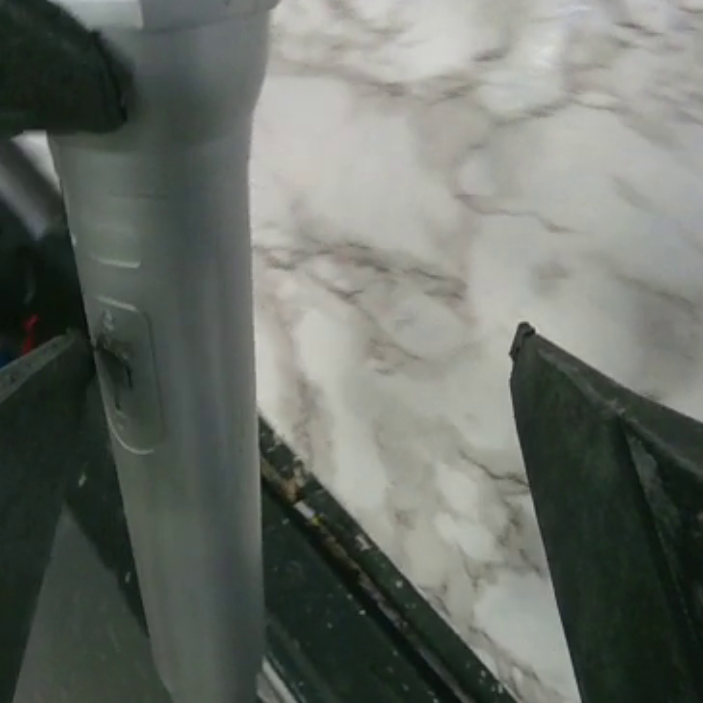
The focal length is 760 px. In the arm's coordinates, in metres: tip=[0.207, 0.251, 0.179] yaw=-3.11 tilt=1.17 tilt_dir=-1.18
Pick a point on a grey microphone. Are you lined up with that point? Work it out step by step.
Grey microphone: at (160, 230)
Spot straight below the gripper: (603, 361)
Error right in the image: about -0.003 m
Error up in the image: about 0.021 m
Image right, in the arm's axes = (cos(yaw), sin(yaw)) = (cos(-3.11), sin(-3.11)) = (-1.000, -0.032)
Image up, in the arm's axes = (-sin(yaw), cos(yaw)) = (0.032, -1.000)
Move = error right * image right + error up * image up = -0.003 * (-1.000, -0.032) + 0.021 * (0.032, -1.000) = (0.004, -0.021) m
Target = tip + move = (0.207, 0.251) + (0.004, -0.021) = (0.211, 0.230) m
Length of the move = sqrt(0.004^2 + (-0.021)^2) = 0.021 m
Lined up (within 0.02 m)? 0.021 >= 0.02, so no
